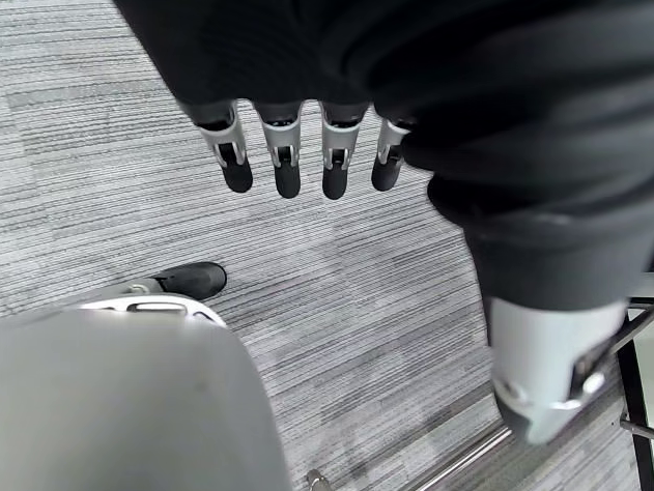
Looking at the point at (x=92, y=459) and the point at (x=33, y=241), the one further back is the point at (x=33, y=241).
Given the point at (x=60, y=167) and the point at (x=336, y=151), the farther one from the lens is the point at (x=60, y=167).
Judging by eye, the point at (x=239, y=230) is 0.620 meters from the camera.
